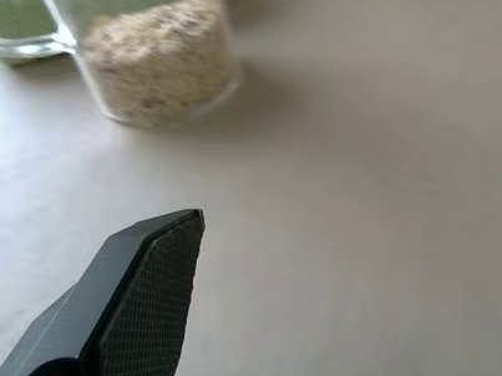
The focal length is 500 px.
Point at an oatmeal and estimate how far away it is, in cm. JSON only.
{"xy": [158, 56], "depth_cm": 18.0}
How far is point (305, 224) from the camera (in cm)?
14.6
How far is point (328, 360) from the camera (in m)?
0.115
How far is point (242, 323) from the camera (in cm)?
12.4
